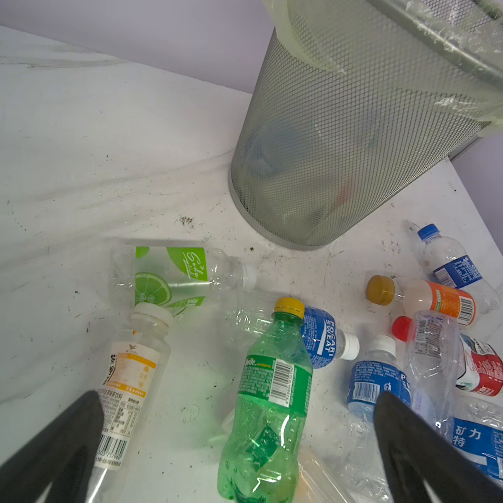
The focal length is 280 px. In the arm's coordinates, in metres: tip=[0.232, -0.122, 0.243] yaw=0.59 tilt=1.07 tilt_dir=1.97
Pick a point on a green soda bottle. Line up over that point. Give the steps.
Green soda bottle: pixel (258, 470)
Going straight down, the gripper lands at: (160, 433)
Offset right in the picture: about 0.064 m
Offset up in the picture: about -0.025 m
Picture right, in the arm's axes = (cos(yaw), sin(yaw)) = (cos(0.59), sin(0.59)) = (0.831, 0.556)
Picture up, in the arm's axes = (-sin(yaw), cos(yaw)) = (-0.556, 0.831)
Move = offset right * picture right + offset up * picture up = 0.064 * (0.831, 0.556) + (-0.025) * (-0.556, 0.831) = (0.067, 0.015) m
New position = tip + move = (0.232, -0.122) + (0.067, 0.015) = (0.299, -0.107) m
Length of the move = sqrt(0.067^2 + 0.015^2) = 0.069 m
Lined up before moving (within 0.02 m)? 0.069 >= 0.02, so no
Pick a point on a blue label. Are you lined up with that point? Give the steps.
Blue label: pixel (487, 444)
Going straight down, the gripper lands at: (160, 433)
Offset right in the picture: about 0.352 m
Offset up in the picture: about -0.012 m
Picture right, in the arm's axes = (cos(yaw), sin(yaw)) = (cos(0.59), sin(0.59)) = (0.831, 0.556)
Picture up, in the arm's axes = (-sin(yaw), cos(yaw)) = (-0.556, 0.831)
Move = offset right * picture right + offset up * picture up = 0.352 * (0.831, 0.556) + (-0.012) * (-0.556, 0.831) = (0.299, 0.186) m
New position = tip + move = (0.232, -0.122) + (0.299, 0.186) = (0.531, 0.064) m
Length of the move = sqrt(0.299^2 + 0.186^2) = 0.352 m
Lined up (within 0.02 m)? 0.352 >= 0.02, so no
